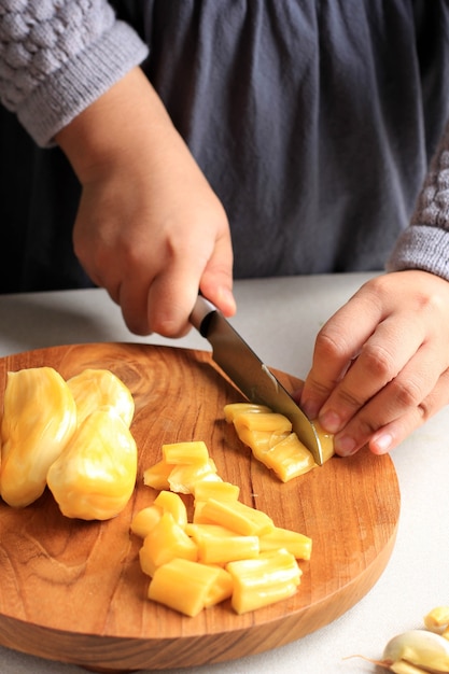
The knife is at a depth of seven hundred ten millimetres.
The span of the knife from edge to edge is nineteen millimetres.
Along its longest axis, the knit cuff at column 81, row 83 measures eighty-seven millimetres.
The yellow jackfruit flesh at column 96, row 468 measures thirty-eight millimetres across.
